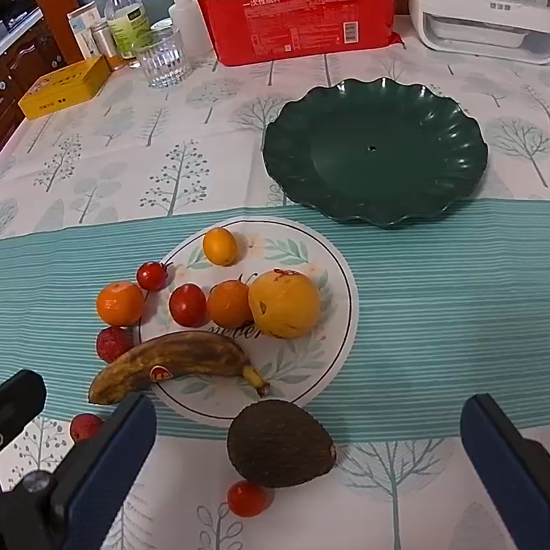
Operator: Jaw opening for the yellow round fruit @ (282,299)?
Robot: ~5.3 centimetres
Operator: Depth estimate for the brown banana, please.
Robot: ~29.4 centimetres
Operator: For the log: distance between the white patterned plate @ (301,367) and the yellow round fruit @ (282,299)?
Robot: ~6.1 centimetres
